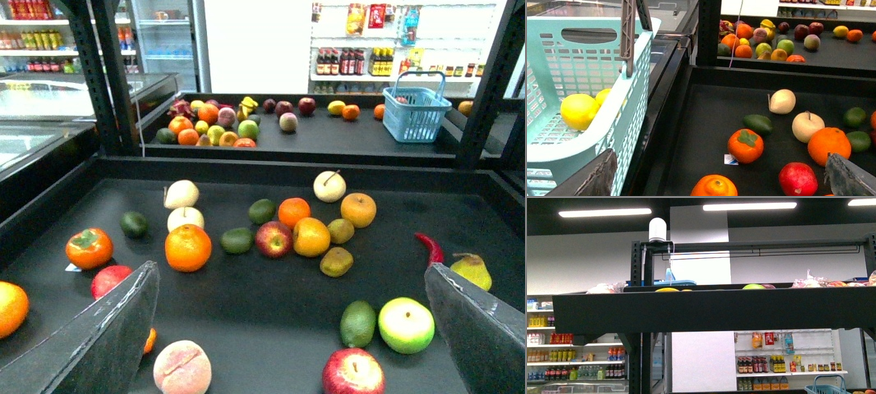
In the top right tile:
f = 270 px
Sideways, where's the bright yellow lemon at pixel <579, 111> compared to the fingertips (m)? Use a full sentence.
The left-right offset of the bright yellow lemon at pixel <579, 111> with respect to the end effector is 0.214 m to the left.
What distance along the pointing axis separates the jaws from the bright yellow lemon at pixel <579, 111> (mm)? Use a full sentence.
Counting only the direction the gripper points, the bright yellow lemon at pixel <579, 111> is ahead of the jaw tips by 314 mm.
